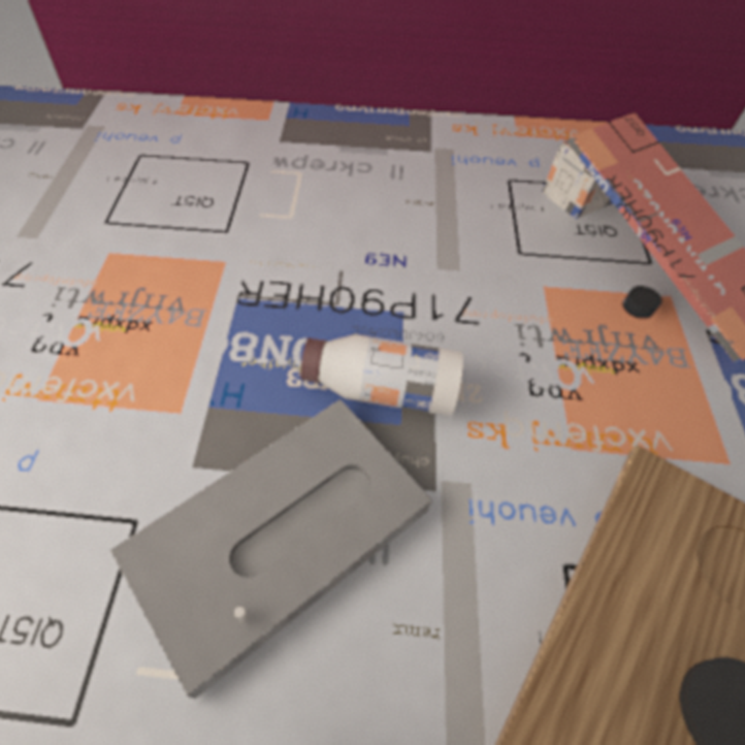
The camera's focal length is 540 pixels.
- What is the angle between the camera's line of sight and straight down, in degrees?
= 35
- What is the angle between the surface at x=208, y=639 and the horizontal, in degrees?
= 0
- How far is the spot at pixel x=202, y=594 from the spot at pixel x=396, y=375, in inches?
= 7
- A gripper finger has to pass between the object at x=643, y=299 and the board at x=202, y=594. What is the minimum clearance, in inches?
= 9
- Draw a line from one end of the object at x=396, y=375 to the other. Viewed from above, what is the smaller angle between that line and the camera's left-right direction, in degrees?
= 9
